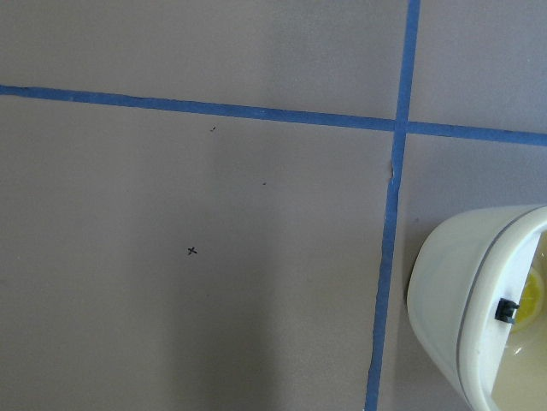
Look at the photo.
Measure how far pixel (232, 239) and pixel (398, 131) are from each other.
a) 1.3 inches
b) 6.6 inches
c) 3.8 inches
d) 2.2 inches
b
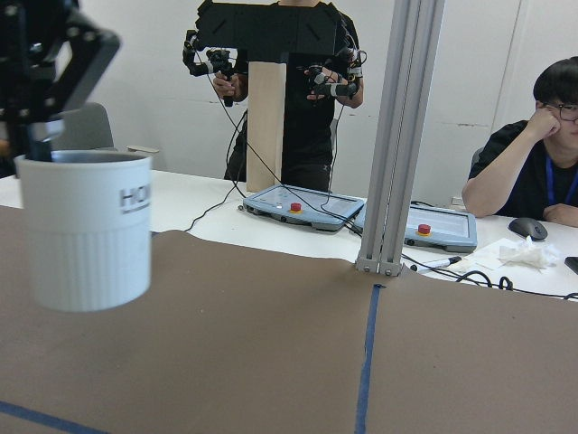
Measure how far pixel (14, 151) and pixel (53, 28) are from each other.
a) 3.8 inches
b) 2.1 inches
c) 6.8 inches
a
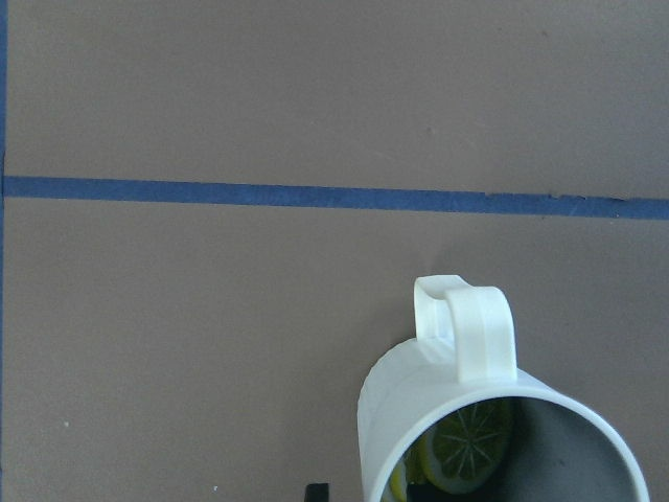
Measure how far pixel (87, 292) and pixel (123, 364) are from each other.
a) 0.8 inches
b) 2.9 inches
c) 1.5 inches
c
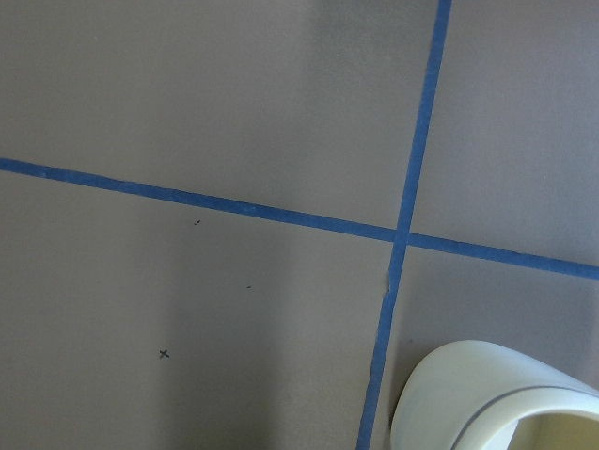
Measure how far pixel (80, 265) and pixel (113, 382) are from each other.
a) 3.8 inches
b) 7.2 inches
a
